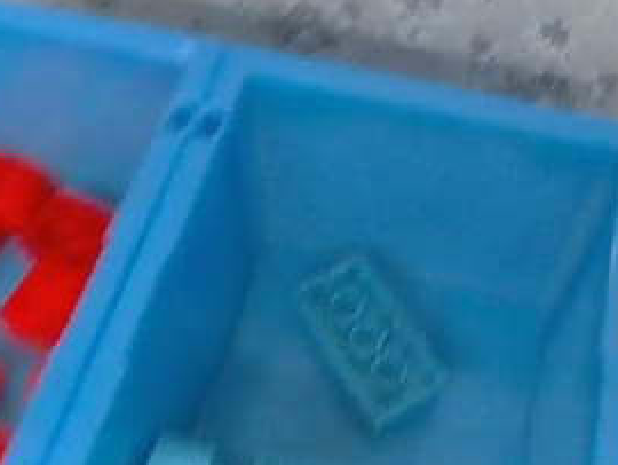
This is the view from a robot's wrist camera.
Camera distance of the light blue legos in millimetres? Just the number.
373

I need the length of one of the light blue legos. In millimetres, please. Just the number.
68

